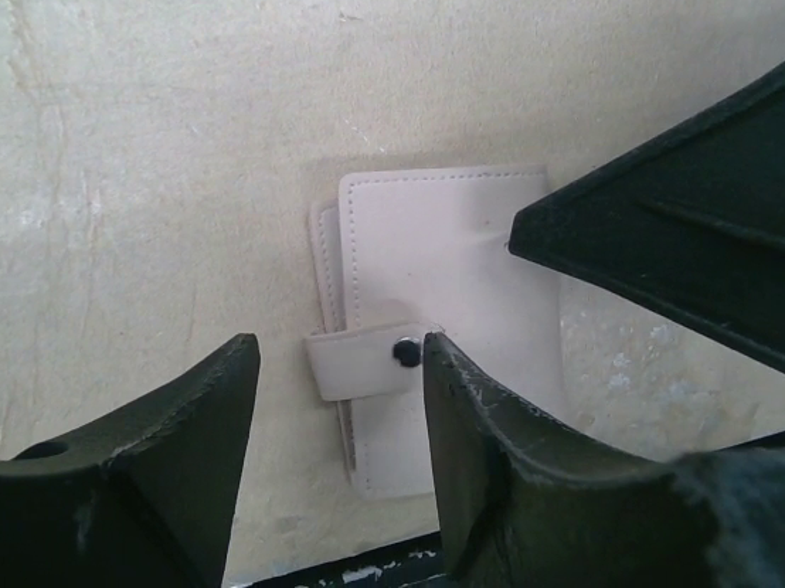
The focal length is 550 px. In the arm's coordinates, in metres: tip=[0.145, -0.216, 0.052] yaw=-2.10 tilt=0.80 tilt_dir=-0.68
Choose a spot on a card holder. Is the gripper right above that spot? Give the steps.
Card holder: pixel (411, 258)
Where the gripper would land: (325, 321)
Error right in the image ~ 0.028 m
Error up in the image ~ 0.022 m
Image right, in the arm's axes = (cos(yaw), sin(yaw)) = (cos(-2.10), sin(-2.10)) = (-0.505, -0.863)
Image up, in the arm's axes = (-sin(yaw), cos(yaw)) = (0.863, -0.505)
Move = error right * image right + error up * image up = 0.028 * (-0.505, -0.863) + 0.022 * (0.863, -0.505) = (0.005, -0.035) m
New position = tip + move = (0.145, -0.216) + (0.005, -0.035) = (0.150, -0.251) m
Length of the move = sqrt(0.005**2 + (-0.035)**2) = 0.035 m
Lined up (within 0.02 m)? 0.035 >= 0.02, so no
